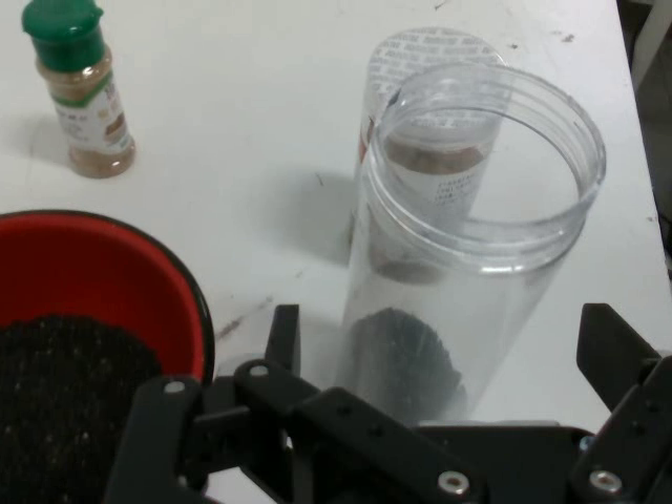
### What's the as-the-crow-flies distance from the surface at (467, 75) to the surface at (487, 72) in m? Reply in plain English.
Going straight from the surface at (467, 75) to the surface at (487, 72) covers 0.006 meters.

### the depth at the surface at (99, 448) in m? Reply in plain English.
In this image, the depth of the surface at (99, 448) is roughly 0.258 meters.

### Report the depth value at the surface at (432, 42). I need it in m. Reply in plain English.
From the lens, the surface at (432, 42) is about 0.287 meters away.

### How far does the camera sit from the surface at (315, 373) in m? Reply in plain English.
The z-distance from the camera to the surface at (315, 373) is 0.319 meters.

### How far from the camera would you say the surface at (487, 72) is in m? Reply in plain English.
The surface at (487, 72) sits 0.183 meters from the camera.

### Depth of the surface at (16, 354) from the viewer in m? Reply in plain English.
The surface at (16, 354) sits 0.286 meters from the camera.

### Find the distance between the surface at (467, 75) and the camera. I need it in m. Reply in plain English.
The surface at (467, 75) sits 0.183 meters from the camera.

